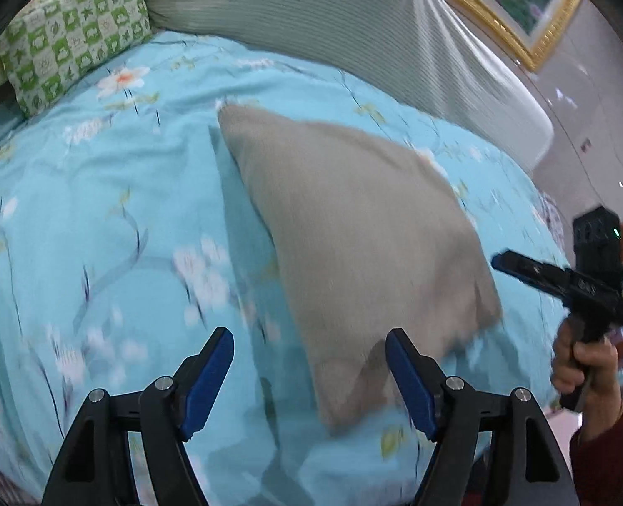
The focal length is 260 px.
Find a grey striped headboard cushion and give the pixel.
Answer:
(356, 38)

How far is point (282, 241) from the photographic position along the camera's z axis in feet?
0.608

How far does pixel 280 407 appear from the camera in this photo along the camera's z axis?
0.492ft

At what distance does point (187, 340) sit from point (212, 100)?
0.326 metres

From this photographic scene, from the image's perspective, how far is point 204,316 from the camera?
0.543ft

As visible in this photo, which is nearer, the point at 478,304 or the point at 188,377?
the point at 188,377

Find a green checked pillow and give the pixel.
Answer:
(73,38)

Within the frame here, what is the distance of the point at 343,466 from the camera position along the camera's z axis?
0.138m

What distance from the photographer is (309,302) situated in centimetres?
16.1

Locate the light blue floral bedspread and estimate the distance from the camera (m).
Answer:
(106, 233), 0.160 m

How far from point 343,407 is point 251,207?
18.6 cm

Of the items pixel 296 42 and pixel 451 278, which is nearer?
pixel 451 278

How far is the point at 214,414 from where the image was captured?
5.18 inches

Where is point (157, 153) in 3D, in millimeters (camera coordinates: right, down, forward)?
(-162, -106, 222)

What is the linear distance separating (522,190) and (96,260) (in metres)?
1.072

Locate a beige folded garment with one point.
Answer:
(356,242)

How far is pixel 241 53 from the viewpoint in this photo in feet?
1.307

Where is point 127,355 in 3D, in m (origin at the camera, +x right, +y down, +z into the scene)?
(-0.119, 0.065, 0.126)

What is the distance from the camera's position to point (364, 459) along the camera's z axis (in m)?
0.145

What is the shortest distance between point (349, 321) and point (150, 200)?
19.3cm

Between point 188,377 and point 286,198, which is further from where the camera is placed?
point 286,198
